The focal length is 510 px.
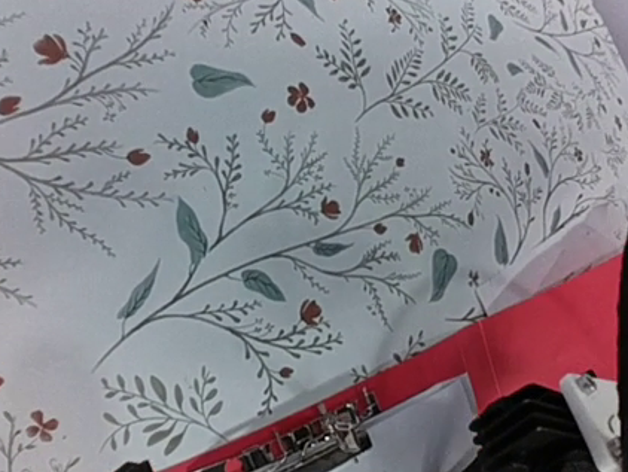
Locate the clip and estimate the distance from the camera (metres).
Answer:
(286, 454), 0.206 metres

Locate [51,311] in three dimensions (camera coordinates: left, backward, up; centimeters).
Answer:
(10.1, -17.7, -2.9)

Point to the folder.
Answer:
(582, 320)

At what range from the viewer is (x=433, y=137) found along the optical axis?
303 mm

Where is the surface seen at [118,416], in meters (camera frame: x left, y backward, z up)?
(0.077, -0.180, -0.070)

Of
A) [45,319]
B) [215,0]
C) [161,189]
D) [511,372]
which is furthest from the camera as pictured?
[511,372]

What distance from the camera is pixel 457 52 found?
33.7cm

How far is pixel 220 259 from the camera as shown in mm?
217

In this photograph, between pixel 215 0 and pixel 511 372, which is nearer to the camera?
pixel 215 0

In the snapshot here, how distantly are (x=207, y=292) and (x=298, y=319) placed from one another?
4.5 centimetres

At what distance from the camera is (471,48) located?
0.348m

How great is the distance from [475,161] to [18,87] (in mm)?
268

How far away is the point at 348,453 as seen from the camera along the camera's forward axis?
0.214 meters

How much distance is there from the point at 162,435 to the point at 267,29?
0.205 metres

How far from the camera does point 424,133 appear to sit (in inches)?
11.81

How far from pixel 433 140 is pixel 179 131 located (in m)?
0.158

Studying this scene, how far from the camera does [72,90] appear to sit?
19.7 centimetres

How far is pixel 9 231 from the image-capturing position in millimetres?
174

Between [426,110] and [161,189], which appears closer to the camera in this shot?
[161,189]
